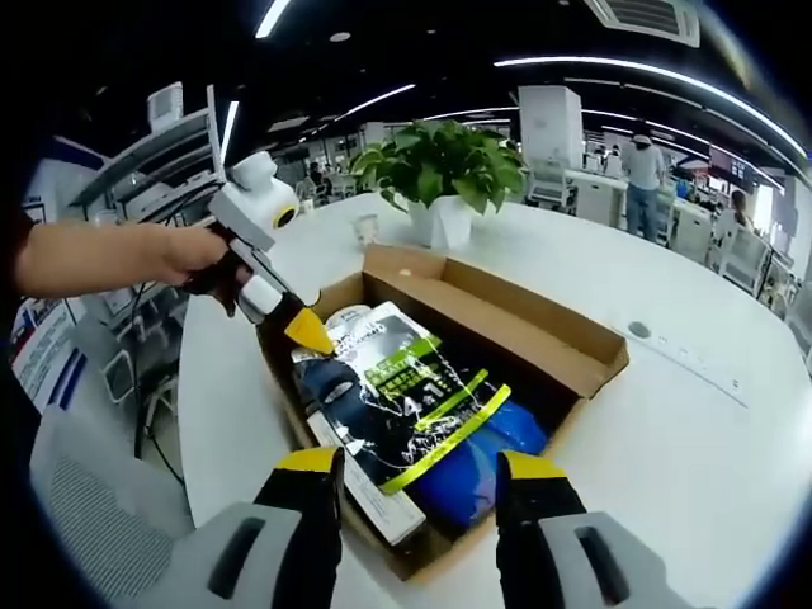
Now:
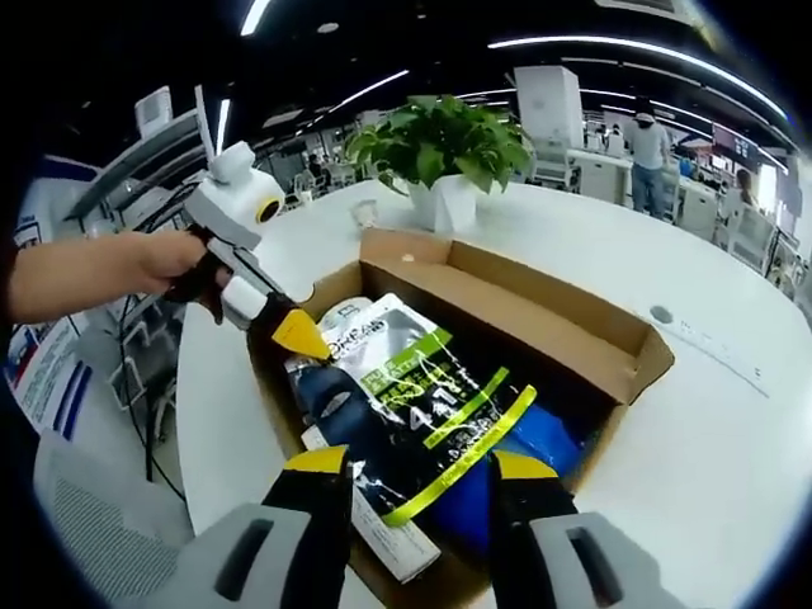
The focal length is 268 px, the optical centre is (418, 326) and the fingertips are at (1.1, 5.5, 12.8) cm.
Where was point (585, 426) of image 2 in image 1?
[553, 420]
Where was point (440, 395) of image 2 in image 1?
[430, 388]
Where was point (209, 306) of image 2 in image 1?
[222, 300]
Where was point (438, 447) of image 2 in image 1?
[427, 430]
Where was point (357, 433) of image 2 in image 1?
[357, 416]
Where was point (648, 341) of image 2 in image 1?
[620, 352]
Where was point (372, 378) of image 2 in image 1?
[372, 373]
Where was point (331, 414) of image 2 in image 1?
[334, 400]
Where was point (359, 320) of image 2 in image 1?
[361, 323]
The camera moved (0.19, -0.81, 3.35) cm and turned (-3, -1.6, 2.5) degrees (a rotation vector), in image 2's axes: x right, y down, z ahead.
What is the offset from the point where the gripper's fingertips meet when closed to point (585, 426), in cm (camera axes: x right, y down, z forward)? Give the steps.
Same point in image 1: (553, 420)
Lens distortion: too large to triangulate
Depth by eye ≈ 13.5 cm
Right of the camera ≈ 10.3 cm
Down from the camera ≈ 6.3 cm
Offset = (right, down, depth) − fingertips = (10.3, 6.3, 13.5) − (1.1, 5.5, 12.8) = (9.2, 0.8, 0.7) cm
Between the fingers? no
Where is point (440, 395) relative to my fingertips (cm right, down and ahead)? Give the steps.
Same point in image 1: (430, 388)
Lens distortion: small
With the camera's turn undone = (430, 388) rotated by (3, 1.6, -2.5) degrees = (440, 373)
Parallax in y = 373 − 395 = -22 px
Pixels from centre = 373 − 326 = 47 px
Depth = (focal length × move down − pixels from centre × move ahead) / parallax = (268 × (-0.81) − 47 × 3.35) / (-22) = (-217.08 − 157.45) / (-22) = -374.53 / (-22) = 17.0 cm
Right of the camera = (x − centre x) × depth / focal length = (440 − 418) × 17.0 / 268 = 1.4 cm
Down from the camera = (y − centre y) × depth / focal length = (395 − 326) × 17.0 / 268 = 4.4 cm
Offset = (right, down, depth) − fingertips = (1.4, 4.4, 17.0) − (1.1, 5.5, 12.8) = (0.3, -1.1, 4.2) cm
Between the fingers? no
